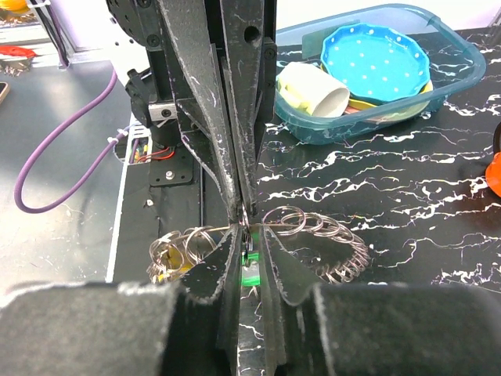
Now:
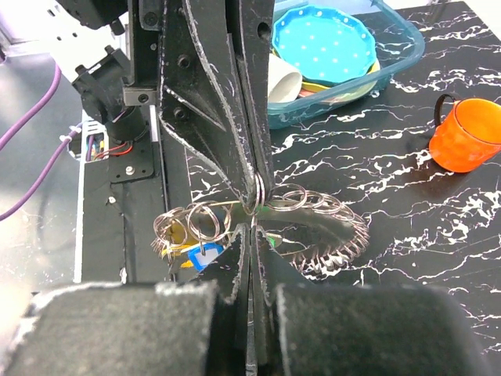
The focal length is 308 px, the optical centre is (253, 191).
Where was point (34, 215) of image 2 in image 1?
[77, 211]
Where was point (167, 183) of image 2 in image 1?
[204, 191]
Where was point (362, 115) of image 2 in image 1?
[411, 136]
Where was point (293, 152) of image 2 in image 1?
[335, 169]
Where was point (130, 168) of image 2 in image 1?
[170, 173]
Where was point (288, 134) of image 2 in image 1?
[331, 151]
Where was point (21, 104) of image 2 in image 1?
[76, 106]
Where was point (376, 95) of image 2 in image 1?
[428, 116]
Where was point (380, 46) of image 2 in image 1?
[433, 67]
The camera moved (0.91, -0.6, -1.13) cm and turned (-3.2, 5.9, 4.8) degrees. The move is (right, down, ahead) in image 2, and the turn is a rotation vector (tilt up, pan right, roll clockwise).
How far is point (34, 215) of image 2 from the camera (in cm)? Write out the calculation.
Same point in image 1: (77, 211)
Lens distortion: small
With the camera's turn undone = (77, 211) rotated by (3.2, -5.9, -4.8) degrees = (35, 212)
Disparity in y = 212 - 215 = -3 px, too small to triangulate
Estimated depth ≈ 45.4 cm
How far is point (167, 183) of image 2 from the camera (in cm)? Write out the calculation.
Same point in image 1: (204, 191)
Lens distortion: small
With the camera's turn undone = (204, 191) rotated by (3.2, -5.9, -4.8) degrees = (170, 179)
Disparity in y = 179 - 183 = -4 px, too small to triangulate
Estimated depth ≈ 48.8 cm
